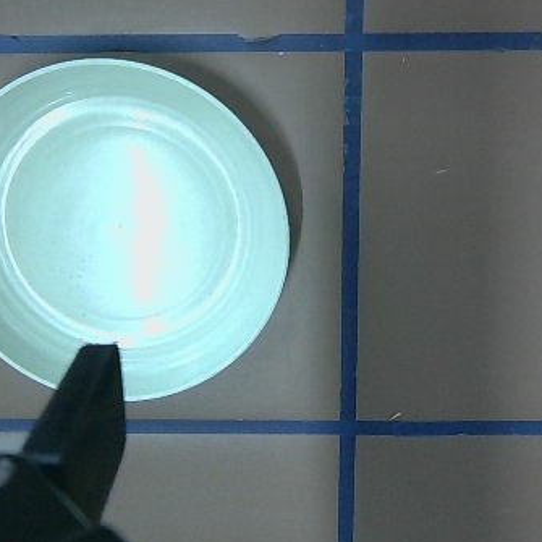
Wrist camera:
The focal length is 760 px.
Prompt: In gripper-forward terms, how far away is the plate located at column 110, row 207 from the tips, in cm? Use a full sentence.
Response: The approach depth from the fingertips to the plate located at column 110, row 207 is about 27.1 centimeters.

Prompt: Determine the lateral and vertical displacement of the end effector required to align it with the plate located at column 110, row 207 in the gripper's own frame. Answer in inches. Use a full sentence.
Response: The in-plane displacement from the gripper axis to the plate located at column 110, row 207 amounts to 4.8 inches to the left and 1.5 inches down.

